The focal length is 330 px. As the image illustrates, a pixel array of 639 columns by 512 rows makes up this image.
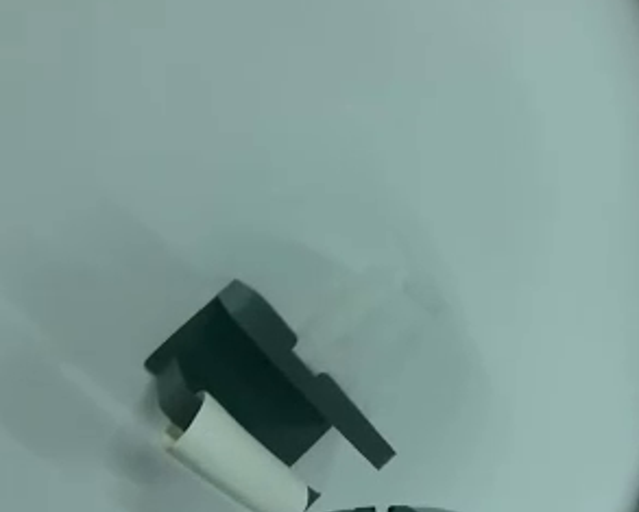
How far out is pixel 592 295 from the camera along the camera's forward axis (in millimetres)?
502

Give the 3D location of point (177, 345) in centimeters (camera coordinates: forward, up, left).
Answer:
(24.0, -6.3, 10.9)

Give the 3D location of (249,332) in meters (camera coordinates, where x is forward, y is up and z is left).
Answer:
(0.181, -0.041, 0.039)

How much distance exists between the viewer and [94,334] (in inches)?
8.58

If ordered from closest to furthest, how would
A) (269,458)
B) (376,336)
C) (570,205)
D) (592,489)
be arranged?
(269,458) → (376,336) → (570,205) → (592,489)

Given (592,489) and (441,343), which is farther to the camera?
(592,489)

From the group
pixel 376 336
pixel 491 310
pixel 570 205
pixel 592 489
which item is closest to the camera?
pixel 376 336

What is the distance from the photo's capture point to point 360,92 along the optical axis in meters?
0.29

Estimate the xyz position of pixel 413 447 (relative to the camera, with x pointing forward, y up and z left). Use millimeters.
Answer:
(337, -228, -110)

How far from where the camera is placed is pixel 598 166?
484 millimetres

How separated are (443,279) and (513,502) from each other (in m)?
0.54

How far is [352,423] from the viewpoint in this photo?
0.667ft

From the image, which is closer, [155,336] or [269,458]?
[269,458]

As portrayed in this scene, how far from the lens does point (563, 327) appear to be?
463 millimetres

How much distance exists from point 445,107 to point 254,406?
34.7cm

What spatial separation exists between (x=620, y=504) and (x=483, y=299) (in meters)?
2.21

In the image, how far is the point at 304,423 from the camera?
0.28 meters

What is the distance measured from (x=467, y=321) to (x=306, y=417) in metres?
0.22

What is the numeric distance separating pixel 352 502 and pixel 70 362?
0.32m

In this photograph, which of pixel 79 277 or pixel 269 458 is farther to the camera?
pixel 79 277

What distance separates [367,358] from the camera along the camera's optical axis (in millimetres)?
307

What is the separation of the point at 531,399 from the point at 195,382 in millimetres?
510

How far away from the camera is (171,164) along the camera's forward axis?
0.24 metres
